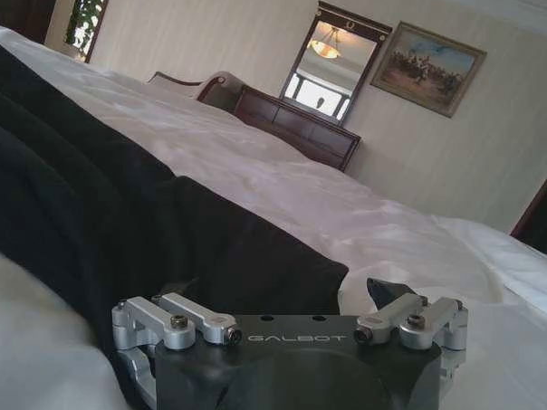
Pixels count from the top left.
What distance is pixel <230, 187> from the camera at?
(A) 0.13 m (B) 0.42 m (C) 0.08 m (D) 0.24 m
(B)
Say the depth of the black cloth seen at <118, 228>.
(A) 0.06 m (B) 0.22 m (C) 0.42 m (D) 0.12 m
(B)
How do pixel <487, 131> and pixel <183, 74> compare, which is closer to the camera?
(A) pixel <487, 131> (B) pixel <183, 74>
(A)
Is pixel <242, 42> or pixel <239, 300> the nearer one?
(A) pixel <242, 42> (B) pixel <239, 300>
(B)
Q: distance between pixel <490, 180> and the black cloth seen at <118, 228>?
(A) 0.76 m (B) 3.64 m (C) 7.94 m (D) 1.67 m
(B)
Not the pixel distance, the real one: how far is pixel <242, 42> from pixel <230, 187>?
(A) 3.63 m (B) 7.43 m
(A)
